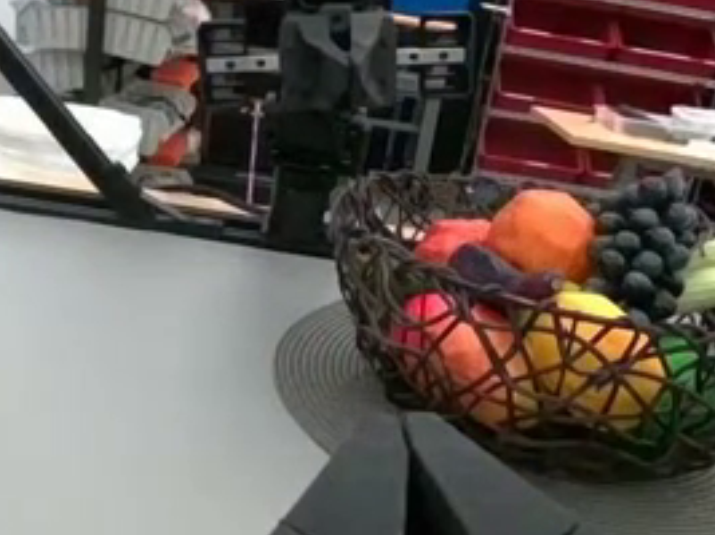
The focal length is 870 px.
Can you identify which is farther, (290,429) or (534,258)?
(534,258)

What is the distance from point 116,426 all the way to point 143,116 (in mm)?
2464

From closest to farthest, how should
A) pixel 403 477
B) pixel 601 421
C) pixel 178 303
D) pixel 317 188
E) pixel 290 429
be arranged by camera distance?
pixel 403 477
pixel 601 421
pixel 290 429
pixel 178 303
pixel 317 188

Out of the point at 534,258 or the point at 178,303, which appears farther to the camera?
the point at 178,303

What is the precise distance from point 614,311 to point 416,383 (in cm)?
10.9

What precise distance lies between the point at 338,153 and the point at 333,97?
0.627 feet

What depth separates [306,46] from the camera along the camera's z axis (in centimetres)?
54.8

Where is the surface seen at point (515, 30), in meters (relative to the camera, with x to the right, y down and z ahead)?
(0.749, -1.130, 4.220)

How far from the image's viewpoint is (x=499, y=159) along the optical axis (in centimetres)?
430.7

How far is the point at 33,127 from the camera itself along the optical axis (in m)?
2.299

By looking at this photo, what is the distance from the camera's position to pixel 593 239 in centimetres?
54.4

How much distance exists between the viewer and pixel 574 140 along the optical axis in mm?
2628

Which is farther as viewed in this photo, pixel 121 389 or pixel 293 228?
pixel 293 228

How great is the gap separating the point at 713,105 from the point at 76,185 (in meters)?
4.048

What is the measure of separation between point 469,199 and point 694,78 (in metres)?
3.935

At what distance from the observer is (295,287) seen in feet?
2.241

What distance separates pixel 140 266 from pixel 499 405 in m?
0.338

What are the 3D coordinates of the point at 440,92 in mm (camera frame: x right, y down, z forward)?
(57, -121, 610)

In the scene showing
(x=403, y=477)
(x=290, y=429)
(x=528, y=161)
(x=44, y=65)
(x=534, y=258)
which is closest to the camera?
(x=403, y=477)

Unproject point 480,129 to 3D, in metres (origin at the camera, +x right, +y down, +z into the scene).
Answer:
(0.590, -0.665, 4.262)

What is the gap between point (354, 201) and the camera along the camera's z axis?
557mm

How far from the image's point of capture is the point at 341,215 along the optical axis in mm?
521

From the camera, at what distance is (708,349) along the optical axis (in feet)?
1.345
